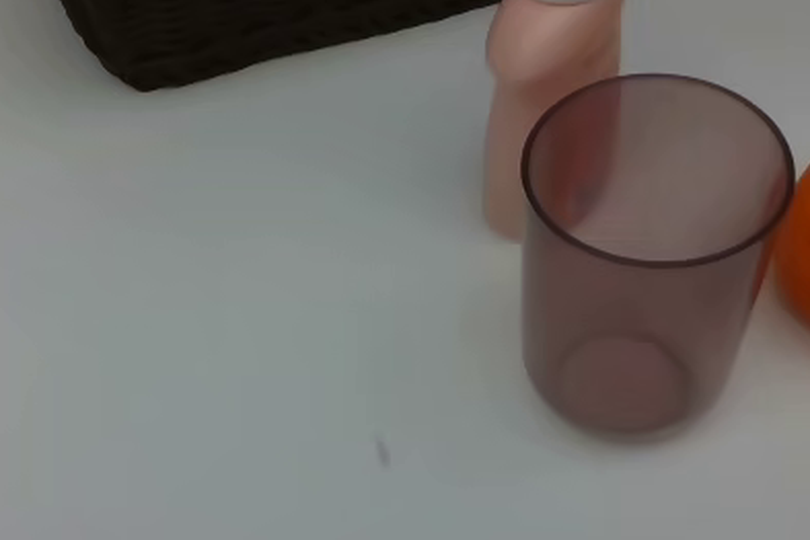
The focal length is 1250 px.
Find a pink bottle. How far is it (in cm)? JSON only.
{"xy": [556, 35], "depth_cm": 38.5}
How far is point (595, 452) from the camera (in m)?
0.399
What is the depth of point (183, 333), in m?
0.435
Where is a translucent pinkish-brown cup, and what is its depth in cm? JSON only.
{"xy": [660, 177], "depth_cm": 37.7}
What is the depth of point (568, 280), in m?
0.342
